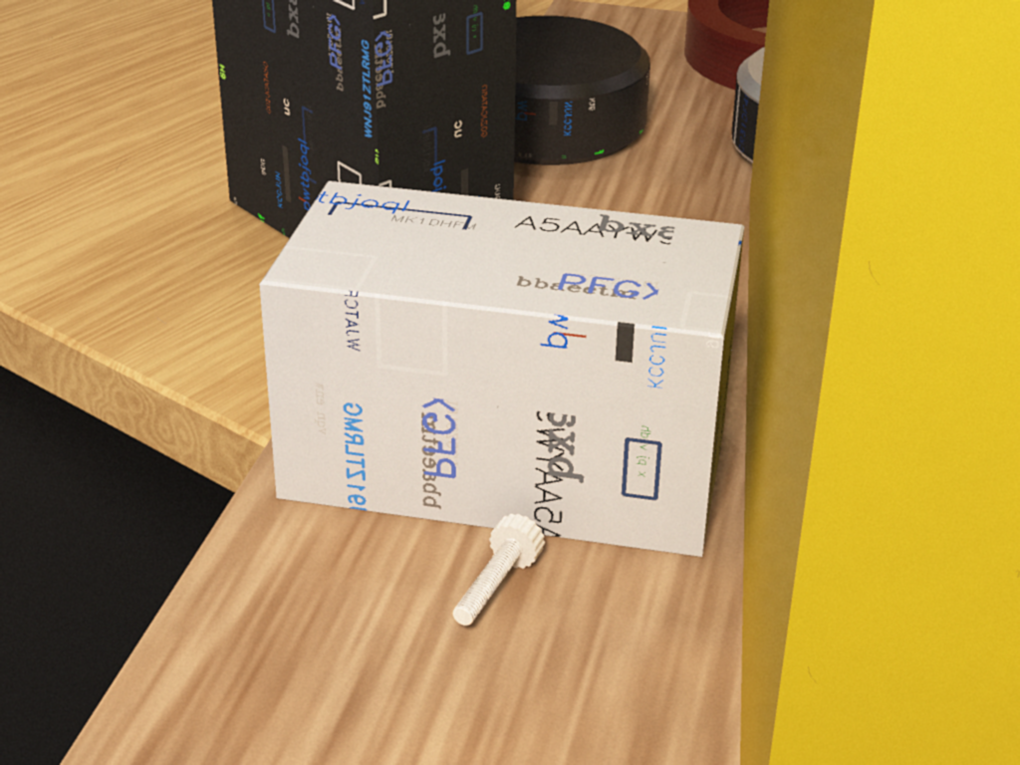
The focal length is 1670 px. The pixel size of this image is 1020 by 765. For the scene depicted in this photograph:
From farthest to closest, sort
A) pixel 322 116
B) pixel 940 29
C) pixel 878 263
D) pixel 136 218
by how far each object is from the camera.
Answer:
1. pixel 136 218
2. pixel 322 116
3. pixel 878 263
4. pixel 940 29

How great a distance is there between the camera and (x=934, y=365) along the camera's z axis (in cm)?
25.9

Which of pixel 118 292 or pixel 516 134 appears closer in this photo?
pixel 118 292

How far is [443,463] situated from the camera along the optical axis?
0.473 m

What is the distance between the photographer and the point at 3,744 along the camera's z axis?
112.8 centimetres

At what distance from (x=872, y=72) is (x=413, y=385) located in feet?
0.795

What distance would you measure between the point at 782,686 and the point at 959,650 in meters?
0.032

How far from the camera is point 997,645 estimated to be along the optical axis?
288mm

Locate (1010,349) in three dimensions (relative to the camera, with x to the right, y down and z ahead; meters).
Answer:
(0.077, -0.005, 0.256)

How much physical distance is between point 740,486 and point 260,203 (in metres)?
0.233

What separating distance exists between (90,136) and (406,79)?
206mm

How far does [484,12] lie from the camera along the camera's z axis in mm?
565

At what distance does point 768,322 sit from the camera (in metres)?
0.441

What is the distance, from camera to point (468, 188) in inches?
23.47

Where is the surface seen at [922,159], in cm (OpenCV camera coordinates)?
(6.0, -3.2, 24.1)

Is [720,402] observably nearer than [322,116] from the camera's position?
Yes

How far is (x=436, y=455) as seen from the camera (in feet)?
1.547
